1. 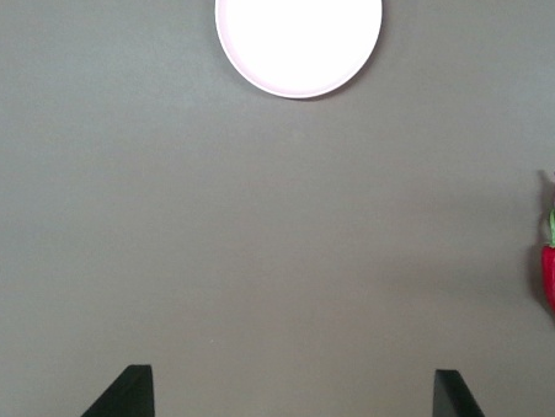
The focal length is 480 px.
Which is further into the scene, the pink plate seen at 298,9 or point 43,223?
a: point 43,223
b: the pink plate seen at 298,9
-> a
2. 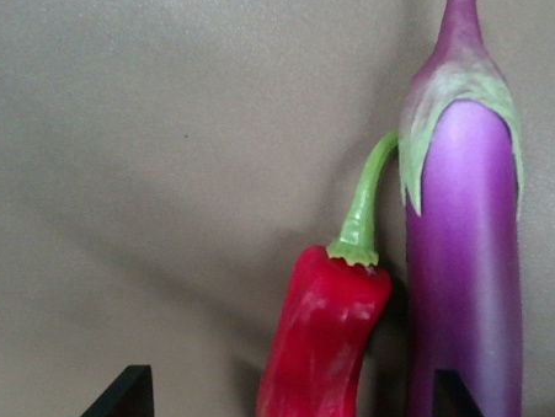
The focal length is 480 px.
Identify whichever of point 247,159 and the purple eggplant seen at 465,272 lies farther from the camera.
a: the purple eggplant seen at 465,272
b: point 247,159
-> b
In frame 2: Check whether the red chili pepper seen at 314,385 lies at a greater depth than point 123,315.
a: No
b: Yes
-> a
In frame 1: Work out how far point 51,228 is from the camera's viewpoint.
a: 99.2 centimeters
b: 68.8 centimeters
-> b
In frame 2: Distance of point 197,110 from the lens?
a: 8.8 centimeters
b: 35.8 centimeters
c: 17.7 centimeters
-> c
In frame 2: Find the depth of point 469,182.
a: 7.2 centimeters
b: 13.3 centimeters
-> b
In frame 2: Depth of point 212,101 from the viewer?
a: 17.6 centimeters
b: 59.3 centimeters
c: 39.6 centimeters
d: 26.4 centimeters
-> a
